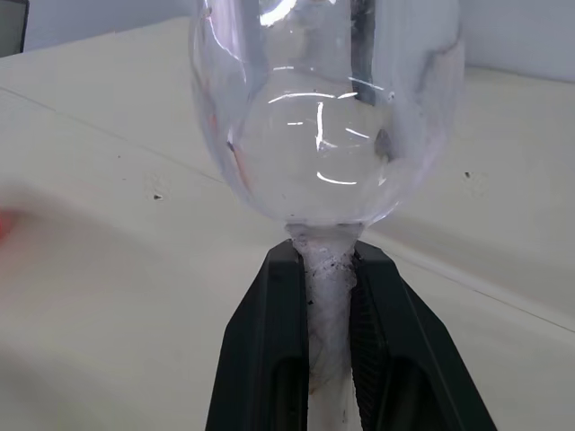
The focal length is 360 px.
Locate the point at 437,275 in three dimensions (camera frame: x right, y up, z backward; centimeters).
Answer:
(8.5, -3.2, -19.5)

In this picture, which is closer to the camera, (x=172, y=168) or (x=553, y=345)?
(x=553, y=345)

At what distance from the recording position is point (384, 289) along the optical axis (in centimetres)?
7.1

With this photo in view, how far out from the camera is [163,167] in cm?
28.1

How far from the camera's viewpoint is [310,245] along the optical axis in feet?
0.27

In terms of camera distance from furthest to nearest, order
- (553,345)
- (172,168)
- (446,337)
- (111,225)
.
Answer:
(172,168) → (111,225) → (553,345) → (446,337)

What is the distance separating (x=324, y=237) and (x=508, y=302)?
0.15m

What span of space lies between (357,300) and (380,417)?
0.02 meters

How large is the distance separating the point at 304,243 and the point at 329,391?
3.3cm

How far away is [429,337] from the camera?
6.3cm

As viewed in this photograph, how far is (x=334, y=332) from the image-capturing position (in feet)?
0.25

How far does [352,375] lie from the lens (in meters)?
0.08

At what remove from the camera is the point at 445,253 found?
20.8cm

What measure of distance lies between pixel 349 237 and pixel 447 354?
0.108ft

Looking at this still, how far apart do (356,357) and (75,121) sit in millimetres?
378

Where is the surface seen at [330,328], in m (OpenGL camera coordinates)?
(0.010, -0.024, -0.077)

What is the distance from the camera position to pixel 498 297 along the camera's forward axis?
0.604 ft

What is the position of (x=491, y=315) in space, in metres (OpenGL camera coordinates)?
(0.104, -0.049, -0.175)

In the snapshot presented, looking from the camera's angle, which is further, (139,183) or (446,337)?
(139,183)

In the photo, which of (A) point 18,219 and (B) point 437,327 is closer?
(B) point 437,327

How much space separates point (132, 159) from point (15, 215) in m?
0.09

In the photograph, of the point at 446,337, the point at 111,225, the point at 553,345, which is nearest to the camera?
the point at 446,337

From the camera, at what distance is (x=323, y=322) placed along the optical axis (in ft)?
0.25
